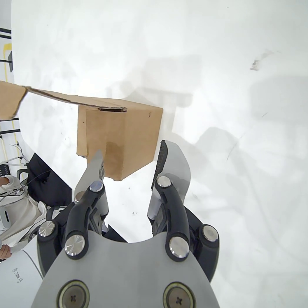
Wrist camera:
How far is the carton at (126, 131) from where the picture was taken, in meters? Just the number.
0.132
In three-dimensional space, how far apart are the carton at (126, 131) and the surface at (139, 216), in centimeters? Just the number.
20.3
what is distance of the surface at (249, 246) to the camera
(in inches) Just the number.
7.2
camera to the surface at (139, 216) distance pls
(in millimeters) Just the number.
273
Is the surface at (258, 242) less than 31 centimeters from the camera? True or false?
True
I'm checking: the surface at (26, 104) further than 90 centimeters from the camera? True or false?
False
